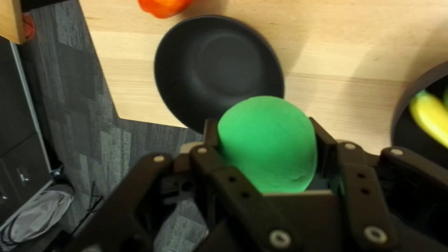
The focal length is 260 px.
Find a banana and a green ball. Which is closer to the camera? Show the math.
Banana: pixel (428, 110), depth ~ 30.0 cm
Green ball: pixel (265, 127), depth ~ 13.3 cm
Comparison: 13.3 < 30.0
Answer: green ball
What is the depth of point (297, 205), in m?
0.087
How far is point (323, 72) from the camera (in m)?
0.333
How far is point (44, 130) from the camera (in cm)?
188.1
